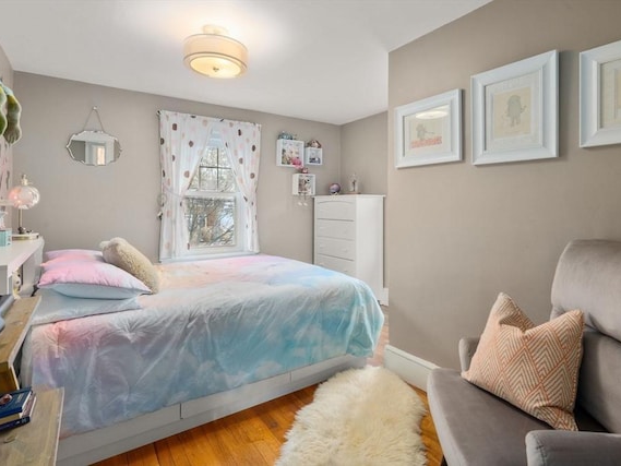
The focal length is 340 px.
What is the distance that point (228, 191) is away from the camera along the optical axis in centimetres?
412

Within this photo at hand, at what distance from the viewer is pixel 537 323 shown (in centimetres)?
178

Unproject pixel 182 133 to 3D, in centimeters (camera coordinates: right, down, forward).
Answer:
(-138, -107, 363)

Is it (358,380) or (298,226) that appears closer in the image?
(358,380)

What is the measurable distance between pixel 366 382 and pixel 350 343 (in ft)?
0.93

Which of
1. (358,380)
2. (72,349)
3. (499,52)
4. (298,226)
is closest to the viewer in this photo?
(72,349)

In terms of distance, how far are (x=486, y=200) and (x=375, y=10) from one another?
133cm

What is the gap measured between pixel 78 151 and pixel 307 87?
89.5 inches

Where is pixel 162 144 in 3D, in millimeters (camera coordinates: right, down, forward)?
(-1560, -929, 3545)

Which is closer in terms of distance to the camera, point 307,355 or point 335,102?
point 307,355

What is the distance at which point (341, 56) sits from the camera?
8.70ft

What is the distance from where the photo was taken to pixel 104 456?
170 cm

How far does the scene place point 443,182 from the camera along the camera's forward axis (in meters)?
2.25

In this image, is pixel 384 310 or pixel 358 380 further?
pixel 384 310

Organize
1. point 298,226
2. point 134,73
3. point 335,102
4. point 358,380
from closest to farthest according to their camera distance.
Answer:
point 358,380, point 134,73, point 335,102, point 298,226

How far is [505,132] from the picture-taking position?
6.21ft

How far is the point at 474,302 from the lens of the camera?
2071 mm

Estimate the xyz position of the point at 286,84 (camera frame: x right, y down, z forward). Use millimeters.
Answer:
(-232, -1431, 3250)

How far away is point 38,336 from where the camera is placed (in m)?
1.52

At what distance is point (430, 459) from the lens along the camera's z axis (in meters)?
1.68

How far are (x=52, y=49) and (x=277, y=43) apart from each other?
5.58 ft

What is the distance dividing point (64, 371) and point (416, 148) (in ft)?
7.88

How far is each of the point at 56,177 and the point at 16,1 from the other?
155cm
